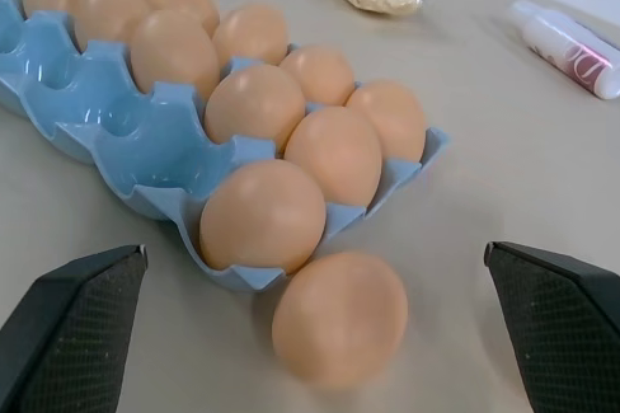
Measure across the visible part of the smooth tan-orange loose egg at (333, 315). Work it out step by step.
True size ≈ 3.8 cm
Edges: (284, 290), (397, 347)
Size in pixels = √((397 − 284)² + (347 − 290)²) = 127 px
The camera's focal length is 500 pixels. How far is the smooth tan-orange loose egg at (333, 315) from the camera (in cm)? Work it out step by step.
Distance from the camera = focal length × true size ÷ size in pixels = 500 × 3.8 ÷ 127 = 15.0 cm
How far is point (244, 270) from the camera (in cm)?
15.9
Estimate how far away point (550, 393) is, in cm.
8.0
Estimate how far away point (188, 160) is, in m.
0.208
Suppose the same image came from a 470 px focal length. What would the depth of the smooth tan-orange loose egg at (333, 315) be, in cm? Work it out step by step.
Distance from the camera = focal length × true size ÷ size in pixels = 470 × 3.8 ÷ 127 = 14.1 cm
